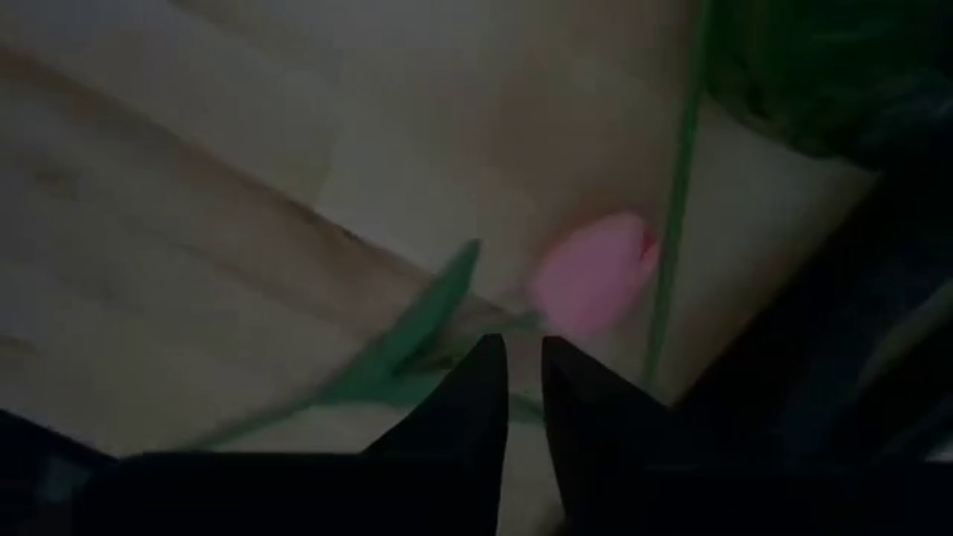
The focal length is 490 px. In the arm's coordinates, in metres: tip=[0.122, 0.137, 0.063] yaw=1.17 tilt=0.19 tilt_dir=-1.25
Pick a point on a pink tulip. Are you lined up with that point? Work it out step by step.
Pink tulip: pixel (597, 279)
Going straight down, the gripper lands at: (539, 227)
Gap right in the picture ≈ 0.021 m
Gap up in the picture ≈ -0.015 m
Picture right, in the arm's axes = (cos(yaw), sin(yaw)) = (cos(1.17), sin(1.17)) = (0.390, 0.921)
Picture up, in the arm's axes = (-sin(yaw), cos(yaw)) = (-0.921, 0.390)
Move = gap right × picture right + gap up × picture up = 0.021 × (0.390, 0.921) + (-0.015) × (-0.921, 0.390) = (0.022, 0.013) m
New position = tip + move = (0.122, 0.137) + (0.022, 0.013) = (0.144, 0.150) m
Distance to move = √(0.022² + 0.013²) = 0.026 m
Lined up (within 0.02 m)? 0.026 ≥ 0.02, so no
